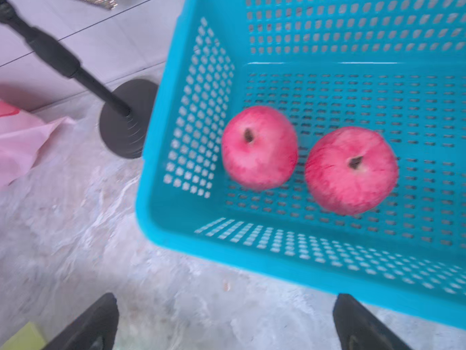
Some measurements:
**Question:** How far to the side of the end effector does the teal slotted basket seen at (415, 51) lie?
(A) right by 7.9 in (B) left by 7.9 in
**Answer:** A

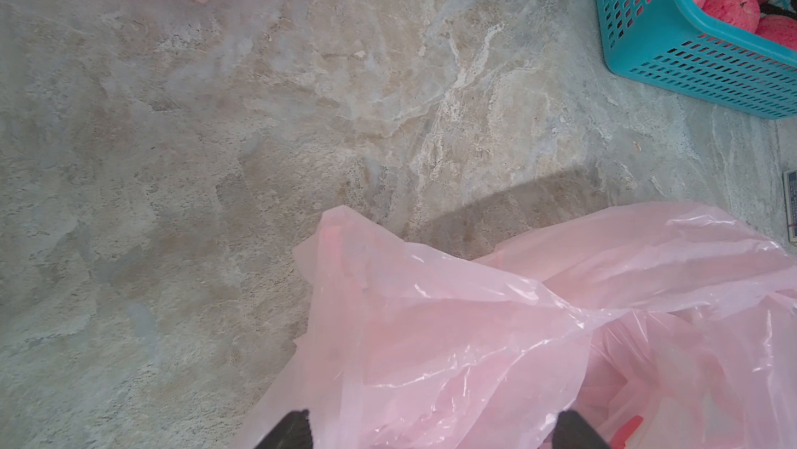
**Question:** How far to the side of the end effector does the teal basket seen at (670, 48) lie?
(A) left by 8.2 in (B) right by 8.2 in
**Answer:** B

